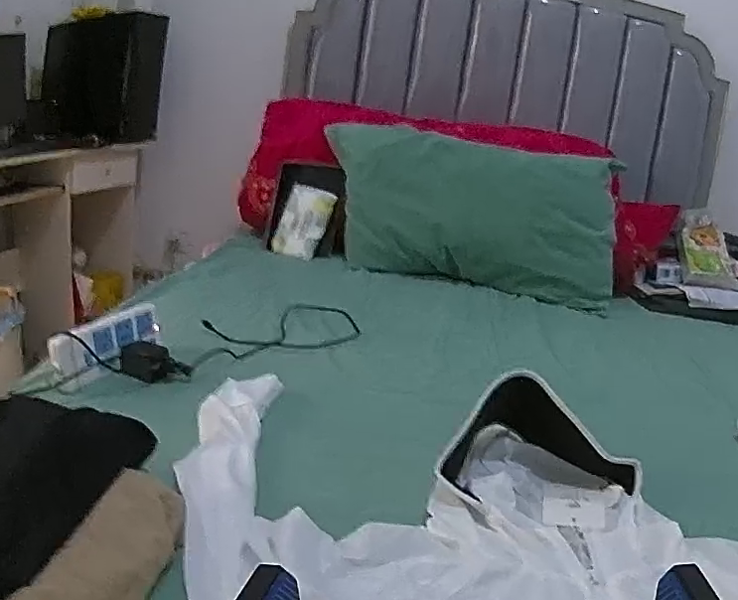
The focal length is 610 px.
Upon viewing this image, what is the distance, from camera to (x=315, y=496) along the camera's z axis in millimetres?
549

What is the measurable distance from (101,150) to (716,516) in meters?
1.768

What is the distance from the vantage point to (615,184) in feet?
4.706

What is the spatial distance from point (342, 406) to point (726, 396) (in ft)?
2.003

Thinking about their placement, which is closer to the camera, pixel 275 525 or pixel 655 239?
pixel 275 525

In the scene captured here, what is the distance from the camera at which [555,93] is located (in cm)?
177.5

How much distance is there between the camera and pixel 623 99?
68.56 inches

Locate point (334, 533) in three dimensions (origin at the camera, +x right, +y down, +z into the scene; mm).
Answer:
(-34, 196, 496)

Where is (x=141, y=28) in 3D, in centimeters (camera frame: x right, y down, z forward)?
(-71.6, -84.7, 166.4)

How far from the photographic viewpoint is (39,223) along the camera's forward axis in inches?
65.55

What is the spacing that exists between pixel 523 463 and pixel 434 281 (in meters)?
0.754

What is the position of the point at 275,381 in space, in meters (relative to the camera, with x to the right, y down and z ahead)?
(-0.114, 0.096, 0.734)

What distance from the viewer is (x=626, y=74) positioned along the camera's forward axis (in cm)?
171.6

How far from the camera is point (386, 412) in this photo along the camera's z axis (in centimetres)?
71.8

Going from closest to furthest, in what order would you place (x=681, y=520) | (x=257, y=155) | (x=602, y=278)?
1. (x=681, y=520)
2. (x=602, y=278)
3. (x=257, y=155)

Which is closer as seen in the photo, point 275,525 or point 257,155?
point 275,525

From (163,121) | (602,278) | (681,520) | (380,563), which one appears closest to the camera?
(380,563)

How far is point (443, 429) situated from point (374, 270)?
2.374 ft

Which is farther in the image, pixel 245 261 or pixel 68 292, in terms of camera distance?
pixel 68 292

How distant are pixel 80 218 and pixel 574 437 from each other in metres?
1.827

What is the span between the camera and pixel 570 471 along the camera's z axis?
58.3 cm

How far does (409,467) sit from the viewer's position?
0.605 m

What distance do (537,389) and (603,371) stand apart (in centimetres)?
38.6
